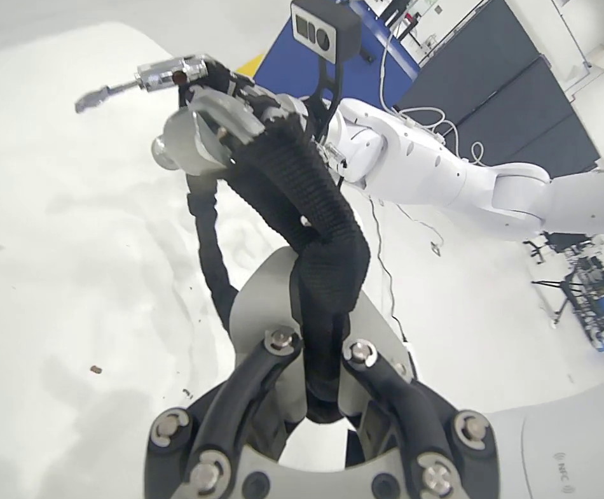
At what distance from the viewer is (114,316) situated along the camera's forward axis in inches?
11.45

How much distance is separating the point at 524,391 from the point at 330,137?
9.884ft

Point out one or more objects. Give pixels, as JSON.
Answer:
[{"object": "key", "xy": [95, 99]}]

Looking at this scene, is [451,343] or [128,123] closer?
[128,123]

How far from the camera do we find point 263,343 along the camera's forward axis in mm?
91

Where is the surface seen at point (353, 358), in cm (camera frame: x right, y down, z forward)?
(1.5, 3.2, 8.7)

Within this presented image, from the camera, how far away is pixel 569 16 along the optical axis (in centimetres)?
467.8

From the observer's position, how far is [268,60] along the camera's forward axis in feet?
3.324

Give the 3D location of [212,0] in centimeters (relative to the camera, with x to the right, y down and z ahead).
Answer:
(-67.2, -186.5, 236.8)

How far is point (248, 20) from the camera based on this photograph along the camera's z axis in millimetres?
2596

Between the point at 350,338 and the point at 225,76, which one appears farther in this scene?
the point at 225,76

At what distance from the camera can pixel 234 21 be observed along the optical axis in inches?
95.13

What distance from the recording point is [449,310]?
7.420 ft

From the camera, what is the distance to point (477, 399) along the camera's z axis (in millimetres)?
1844

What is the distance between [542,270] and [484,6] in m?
4.139

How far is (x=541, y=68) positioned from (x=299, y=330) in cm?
428.0

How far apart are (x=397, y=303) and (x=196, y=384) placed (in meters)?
1.735

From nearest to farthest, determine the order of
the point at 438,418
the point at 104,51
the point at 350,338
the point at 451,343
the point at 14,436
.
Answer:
the point at 438,418
the point at 350,338
the point at 14,436
the point at 104,51
the point at 451,343
